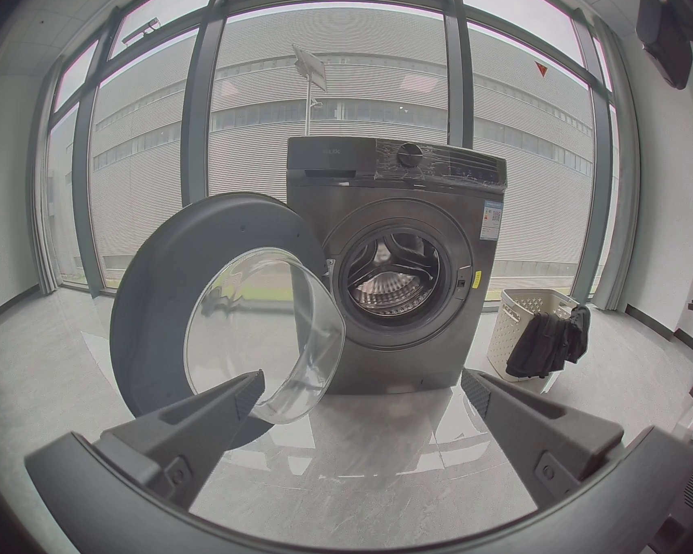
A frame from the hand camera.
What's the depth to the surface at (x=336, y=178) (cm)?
About 47.1 cm
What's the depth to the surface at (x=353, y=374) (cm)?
About 69.3 cm
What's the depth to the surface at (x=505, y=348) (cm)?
About 73.6 cm
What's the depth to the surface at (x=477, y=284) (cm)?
About 56.9 cm
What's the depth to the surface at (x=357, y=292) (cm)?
About 88.2 cm
